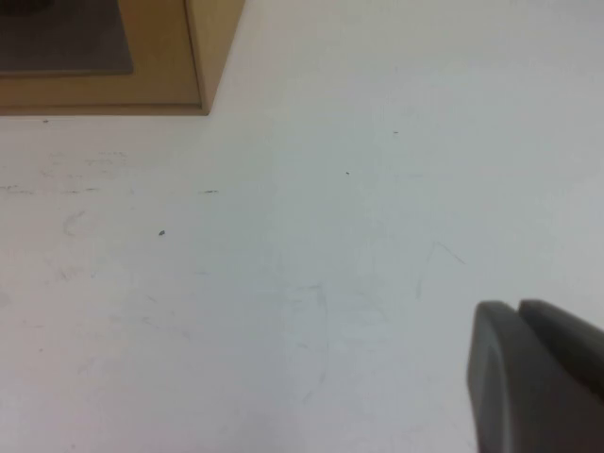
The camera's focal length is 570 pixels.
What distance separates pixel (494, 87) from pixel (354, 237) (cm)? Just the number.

21.8

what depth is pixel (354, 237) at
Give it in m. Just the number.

0.333

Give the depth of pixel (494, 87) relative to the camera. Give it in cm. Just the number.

46.4

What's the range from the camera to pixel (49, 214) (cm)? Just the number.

35.7

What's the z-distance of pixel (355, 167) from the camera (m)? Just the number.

0.387

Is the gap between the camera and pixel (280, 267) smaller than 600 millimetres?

Yes

